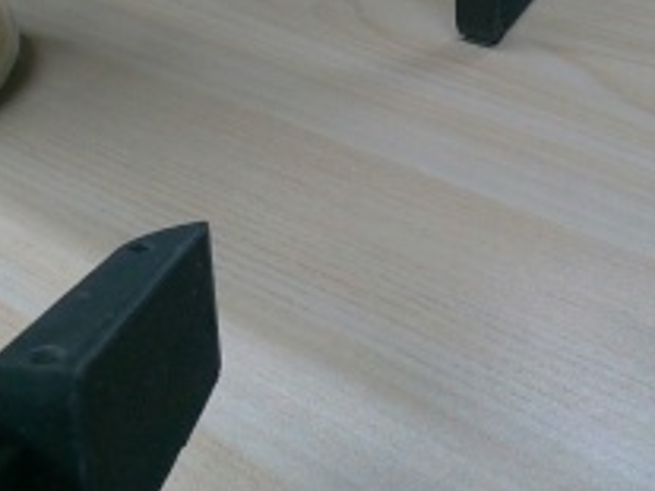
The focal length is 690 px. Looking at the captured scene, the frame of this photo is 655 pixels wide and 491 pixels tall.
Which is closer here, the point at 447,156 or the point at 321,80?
the point at 447,156

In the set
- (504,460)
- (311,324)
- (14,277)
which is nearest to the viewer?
(504,460)

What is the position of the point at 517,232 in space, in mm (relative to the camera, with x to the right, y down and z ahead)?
(48, -3, 167)

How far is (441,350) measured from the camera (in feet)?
0.485

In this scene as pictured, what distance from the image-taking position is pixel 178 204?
0.623 feet

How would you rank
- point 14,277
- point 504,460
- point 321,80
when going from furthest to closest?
point 321,80 → point 14,277 → point 504,460

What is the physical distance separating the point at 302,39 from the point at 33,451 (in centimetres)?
19.5

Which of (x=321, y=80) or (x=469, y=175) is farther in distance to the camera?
(x=321, y=80)

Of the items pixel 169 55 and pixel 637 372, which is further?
pixel 169 55

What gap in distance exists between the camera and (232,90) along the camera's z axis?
0.222 m

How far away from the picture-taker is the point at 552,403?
0.136 m

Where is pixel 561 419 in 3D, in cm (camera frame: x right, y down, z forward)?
(4.7, 3.5, 13.3)

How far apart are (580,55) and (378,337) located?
125 mm

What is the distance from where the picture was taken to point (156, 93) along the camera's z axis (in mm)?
226

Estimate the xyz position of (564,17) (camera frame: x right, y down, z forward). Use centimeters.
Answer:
(8.3, -8.0, 22.9)

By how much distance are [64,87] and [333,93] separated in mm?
89

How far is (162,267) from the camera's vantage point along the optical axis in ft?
0.272

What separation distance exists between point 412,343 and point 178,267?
7.6 cm

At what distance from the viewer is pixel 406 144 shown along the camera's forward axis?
195 mm

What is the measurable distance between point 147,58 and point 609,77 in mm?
153

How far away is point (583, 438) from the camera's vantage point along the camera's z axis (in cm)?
13.0

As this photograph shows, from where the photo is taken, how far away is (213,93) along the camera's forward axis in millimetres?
223

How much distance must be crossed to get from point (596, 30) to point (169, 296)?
7.65 inches
